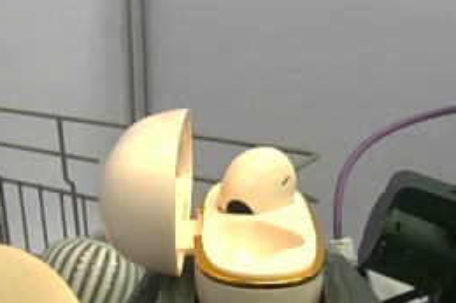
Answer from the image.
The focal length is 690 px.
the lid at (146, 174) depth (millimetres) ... 111
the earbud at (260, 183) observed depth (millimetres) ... 129
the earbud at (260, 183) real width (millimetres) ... 14
